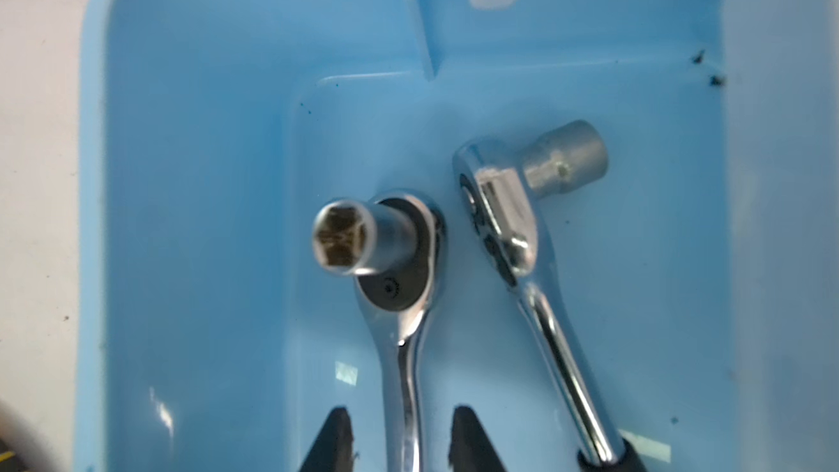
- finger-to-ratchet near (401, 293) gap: 3 cm
